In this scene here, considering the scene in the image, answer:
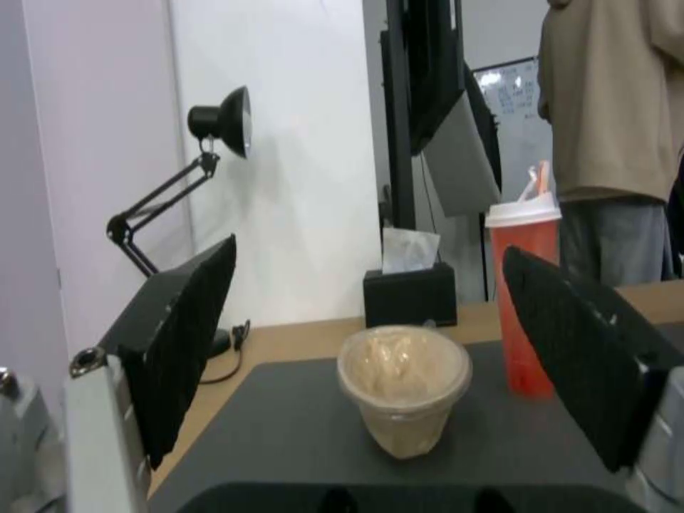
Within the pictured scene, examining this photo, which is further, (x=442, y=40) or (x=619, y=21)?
(x=619, y=21)

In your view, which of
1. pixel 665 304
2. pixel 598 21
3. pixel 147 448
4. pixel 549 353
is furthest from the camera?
pixel 598 21

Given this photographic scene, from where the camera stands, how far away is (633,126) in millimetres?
1062

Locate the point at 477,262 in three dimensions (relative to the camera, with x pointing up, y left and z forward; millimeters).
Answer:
(-30, -1181, 2952)

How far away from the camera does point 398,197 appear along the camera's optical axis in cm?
105.3

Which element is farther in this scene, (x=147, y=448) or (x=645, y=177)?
(x=645, y=177)

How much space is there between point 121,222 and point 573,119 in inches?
56.08

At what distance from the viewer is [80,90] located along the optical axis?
0.970m

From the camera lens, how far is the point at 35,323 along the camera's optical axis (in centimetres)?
91.6

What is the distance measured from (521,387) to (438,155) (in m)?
1.722

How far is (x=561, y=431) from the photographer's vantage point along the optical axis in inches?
14.46

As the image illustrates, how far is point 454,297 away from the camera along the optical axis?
75.3cm

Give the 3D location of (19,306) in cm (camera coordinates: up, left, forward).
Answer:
(-9.3, 82.4, 87.9)

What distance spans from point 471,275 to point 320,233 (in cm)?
235.7

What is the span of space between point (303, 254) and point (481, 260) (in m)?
2.381

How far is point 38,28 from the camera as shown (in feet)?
3.194

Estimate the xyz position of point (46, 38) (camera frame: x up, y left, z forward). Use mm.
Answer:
(468, 833, 972)

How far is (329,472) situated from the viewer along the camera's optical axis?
36.0 centimetres

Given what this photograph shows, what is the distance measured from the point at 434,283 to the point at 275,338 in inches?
15.39

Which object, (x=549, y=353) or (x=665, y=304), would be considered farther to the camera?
(x=665, y=304)

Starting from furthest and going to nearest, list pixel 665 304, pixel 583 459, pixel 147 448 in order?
pixel 665 304 > pixel 583 459 > pixel 147 448

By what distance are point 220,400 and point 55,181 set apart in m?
0.842

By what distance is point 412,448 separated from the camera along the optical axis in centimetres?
35.9
